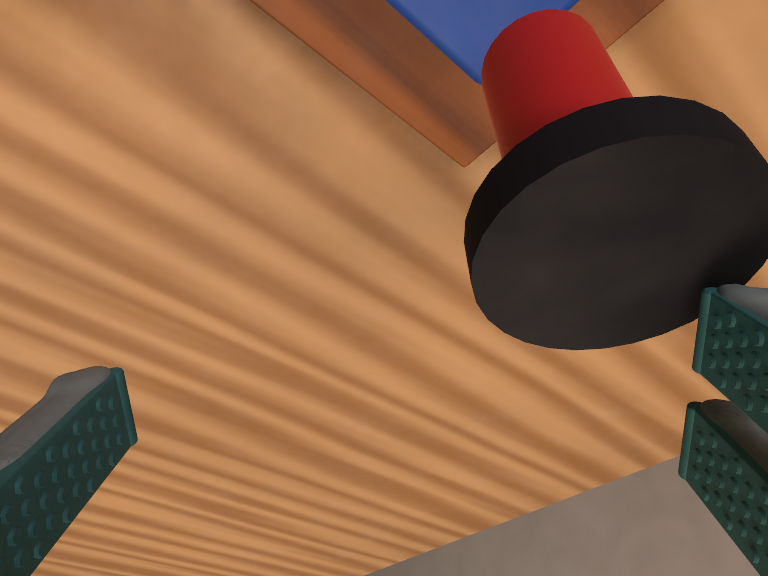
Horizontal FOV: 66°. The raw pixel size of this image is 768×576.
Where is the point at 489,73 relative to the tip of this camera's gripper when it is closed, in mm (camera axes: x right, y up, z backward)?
(24, 82, -33)

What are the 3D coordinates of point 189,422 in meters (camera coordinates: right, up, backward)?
(-0.197, -0.136, -0.597)

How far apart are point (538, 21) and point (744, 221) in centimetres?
7.7

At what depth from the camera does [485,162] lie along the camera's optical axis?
36.8cm

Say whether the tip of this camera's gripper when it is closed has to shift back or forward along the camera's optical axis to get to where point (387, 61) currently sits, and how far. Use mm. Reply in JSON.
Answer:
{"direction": "forward", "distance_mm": 176}

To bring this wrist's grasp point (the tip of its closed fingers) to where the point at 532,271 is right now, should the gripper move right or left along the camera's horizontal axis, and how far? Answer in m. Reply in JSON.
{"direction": "right", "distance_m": 0.025}

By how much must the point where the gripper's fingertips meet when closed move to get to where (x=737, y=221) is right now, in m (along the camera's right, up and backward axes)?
(0.062, 0.035, 0.017)

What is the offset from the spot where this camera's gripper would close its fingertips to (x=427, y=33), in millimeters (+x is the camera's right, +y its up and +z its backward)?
(14, 130, -121)

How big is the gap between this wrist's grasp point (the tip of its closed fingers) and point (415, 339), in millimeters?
377

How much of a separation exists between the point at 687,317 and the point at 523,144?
5.9 centimetres

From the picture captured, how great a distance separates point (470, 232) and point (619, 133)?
0.034m

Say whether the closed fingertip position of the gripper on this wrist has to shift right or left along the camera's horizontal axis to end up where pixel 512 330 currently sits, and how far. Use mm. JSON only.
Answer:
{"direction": "right", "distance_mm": 25}

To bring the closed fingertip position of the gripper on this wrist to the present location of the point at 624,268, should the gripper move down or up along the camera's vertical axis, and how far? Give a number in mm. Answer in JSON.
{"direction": "up", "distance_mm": 27}

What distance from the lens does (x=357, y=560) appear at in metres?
0.938

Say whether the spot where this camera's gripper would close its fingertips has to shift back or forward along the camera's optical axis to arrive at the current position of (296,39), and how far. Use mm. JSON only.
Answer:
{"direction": "forward", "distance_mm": 178}

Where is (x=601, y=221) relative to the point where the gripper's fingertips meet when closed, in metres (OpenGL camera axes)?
(0.036, 0.035, 0.018)

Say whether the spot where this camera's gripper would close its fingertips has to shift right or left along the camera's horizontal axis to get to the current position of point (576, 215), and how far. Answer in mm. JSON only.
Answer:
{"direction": "right", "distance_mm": 31}

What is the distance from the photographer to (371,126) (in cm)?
34.7

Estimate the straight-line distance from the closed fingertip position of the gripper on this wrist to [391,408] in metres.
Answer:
0.471

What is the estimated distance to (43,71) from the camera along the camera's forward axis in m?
0.315
